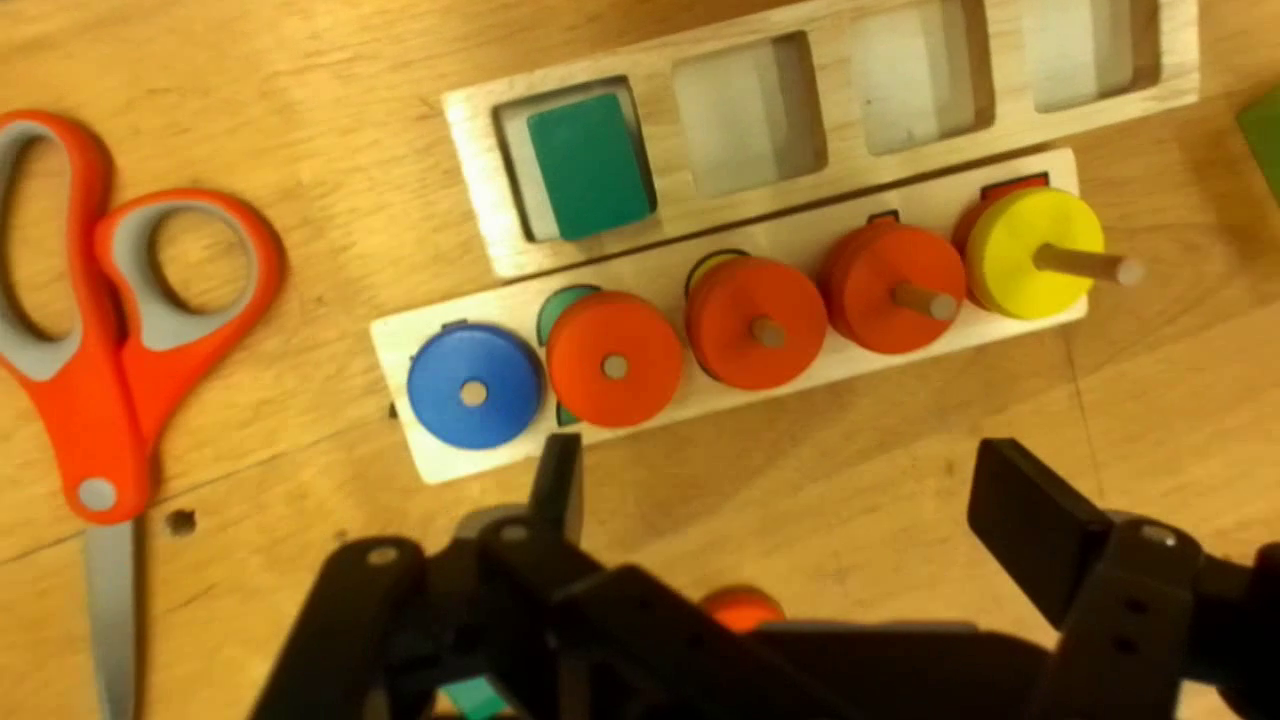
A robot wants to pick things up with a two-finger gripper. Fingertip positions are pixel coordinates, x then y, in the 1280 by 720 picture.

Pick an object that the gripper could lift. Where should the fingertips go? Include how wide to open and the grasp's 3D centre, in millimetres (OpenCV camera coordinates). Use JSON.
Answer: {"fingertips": [[738, 200], [761, 414]], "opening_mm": 65, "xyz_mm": [31, -15, 214]}

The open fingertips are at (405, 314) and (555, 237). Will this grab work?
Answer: No

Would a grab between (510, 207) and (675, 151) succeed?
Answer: Yes

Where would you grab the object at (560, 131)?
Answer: [[507, 191], [669, 140]]

